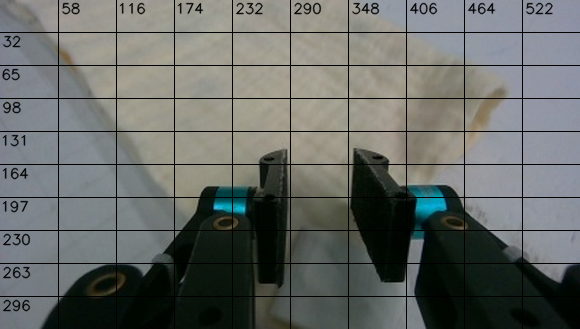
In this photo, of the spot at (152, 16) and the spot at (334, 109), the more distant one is the spot at (152, 16).
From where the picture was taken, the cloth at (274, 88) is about 15 cm away.
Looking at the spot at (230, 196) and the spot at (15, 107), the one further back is the spot at (15, 107).
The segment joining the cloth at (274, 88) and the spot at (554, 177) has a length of 13 cm.
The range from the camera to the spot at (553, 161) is 13 cm.
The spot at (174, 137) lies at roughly 13 cm from the camera.
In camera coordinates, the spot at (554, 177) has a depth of 13 cm.
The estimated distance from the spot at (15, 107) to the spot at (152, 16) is 8 cm.
